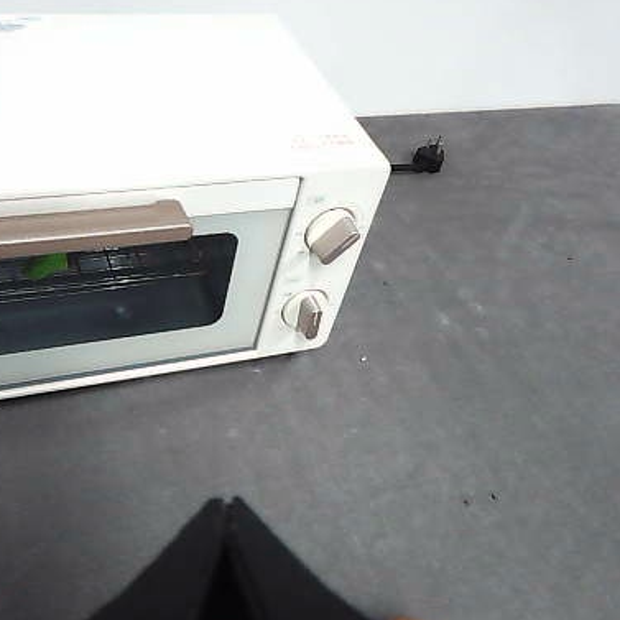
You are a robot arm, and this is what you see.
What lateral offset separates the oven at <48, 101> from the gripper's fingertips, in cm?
It comes to 11.1 centimeters left.
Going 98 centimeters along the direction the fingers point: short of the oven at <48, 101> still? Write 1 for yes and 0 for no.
0
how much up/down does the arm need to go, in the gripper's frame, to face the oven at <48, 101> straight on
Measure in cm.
6.6 centimeters up in the wrist view.
